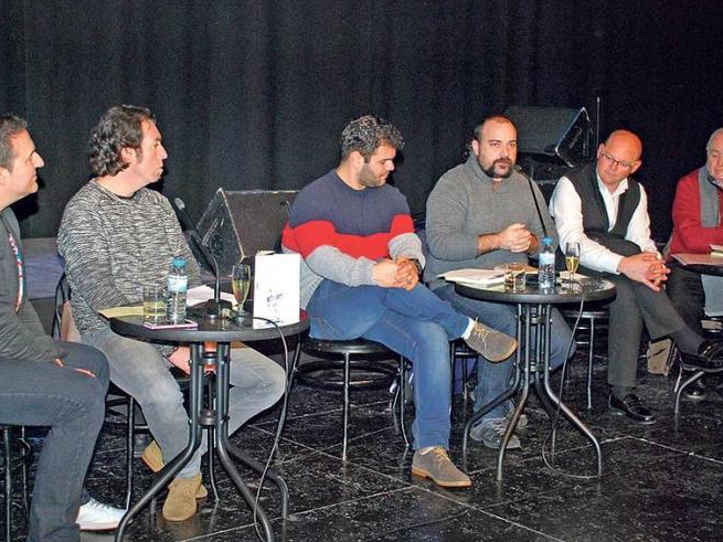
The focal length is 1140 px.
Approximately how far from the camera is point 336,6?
6620 millimetres

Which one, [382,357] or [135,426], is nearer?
[135,426]

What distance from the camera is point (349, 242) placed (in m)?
4.10

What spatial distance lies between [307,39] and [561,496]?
3.53 meters

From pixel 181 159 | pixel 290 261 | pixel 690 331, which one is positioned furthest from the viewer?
pixel 181 159

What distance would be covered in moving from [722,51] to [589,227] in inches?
193

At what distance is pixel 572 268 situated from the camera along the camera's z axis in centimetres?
411

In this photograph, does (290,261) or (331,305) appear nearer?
(290,261)

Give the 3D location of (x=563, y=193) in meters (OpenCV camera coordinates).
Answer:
(0.87, -0.33, 4.93)

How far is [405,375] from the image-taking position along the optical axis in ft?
14.6

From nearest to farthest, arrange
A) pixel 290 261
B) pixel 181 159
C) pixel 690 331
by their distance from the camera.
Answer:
pixel 290 261, pixel 690 331, pixel 181 159

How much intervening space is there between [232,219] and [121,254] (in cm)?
127

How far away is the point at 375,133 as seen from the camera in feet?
13.4

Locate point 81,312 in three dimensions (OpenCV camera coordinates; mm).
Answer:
(-871, 130, 3535)

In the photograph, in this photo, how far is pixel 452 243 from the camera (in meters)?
4.34

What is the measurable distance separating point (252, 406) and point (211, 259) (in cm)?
67

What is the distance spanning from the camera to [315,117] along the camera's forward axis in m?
6.59

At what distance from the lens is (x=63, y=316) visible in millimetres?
3678

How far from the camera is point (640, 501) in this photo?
3.77 m

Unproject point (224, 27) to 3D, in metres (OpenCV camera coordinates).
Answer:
(-0.73, -1.31, 6.12)

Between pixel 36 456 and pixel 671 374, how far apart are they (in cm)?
321

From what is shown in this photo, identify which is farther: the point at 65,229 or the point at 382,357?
the point at 382,357

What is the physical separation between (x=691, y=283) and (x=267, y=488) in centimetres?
247
